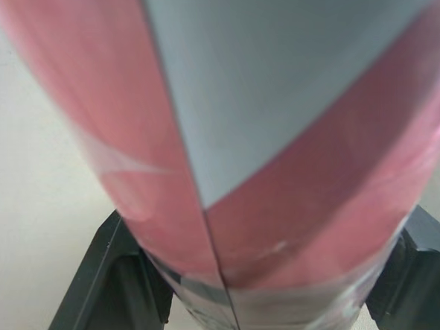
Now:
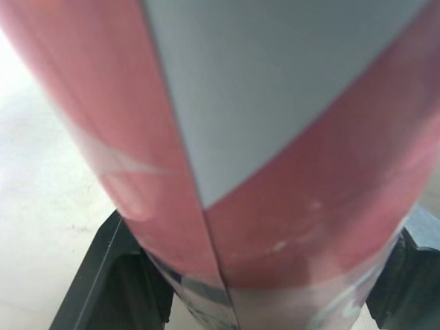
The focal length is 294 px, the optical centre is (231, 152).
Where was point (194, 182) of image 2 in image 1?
moved
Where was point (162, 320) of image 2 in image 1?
on the gripper
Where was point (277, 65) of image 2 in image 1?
out of view
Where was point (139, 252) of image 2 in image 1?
on the gripper
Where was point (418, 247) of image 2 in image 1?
on the gripper
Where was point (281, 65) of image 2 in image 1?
out of view
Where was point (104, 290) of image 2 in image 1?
on the gripper
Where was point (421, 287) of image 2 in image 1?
on the gripper
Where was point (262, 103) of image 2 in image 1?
out of view
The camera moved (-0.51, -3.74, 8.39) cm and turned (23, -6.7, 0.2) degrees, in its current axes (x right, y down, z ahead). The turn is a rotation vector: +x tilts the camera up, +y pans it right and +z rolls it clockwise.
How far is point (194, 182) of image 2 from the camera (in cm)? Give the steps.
Match in image 1: it moved, so can't triangulate
Depth ~ 5.6 cm
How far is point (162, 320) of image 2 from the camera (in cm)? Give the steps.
Match in image 1: it moves with the camera, so can't triangulate
Depth ~ 7.3 cm
